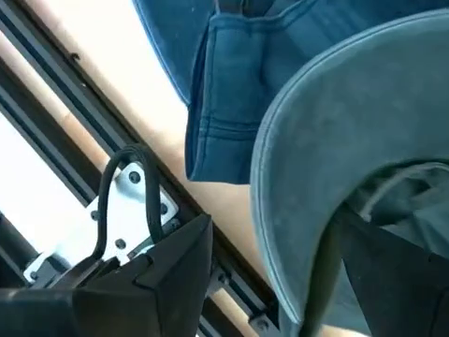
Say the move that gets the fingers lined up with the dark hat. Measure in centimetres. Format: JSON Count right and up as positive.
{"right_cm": 7.3, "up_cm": 4.2}

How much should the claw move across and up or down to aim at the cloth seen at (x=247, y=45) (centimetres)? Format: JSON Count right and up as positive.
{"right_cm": -1.0, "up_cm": 6.4}

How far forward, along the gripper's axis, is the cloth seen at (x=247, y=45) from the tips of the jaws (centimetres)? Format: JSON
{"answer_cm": 8.8}

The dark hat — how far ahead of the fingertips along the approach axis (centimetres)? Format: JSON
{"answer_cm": 5.1}

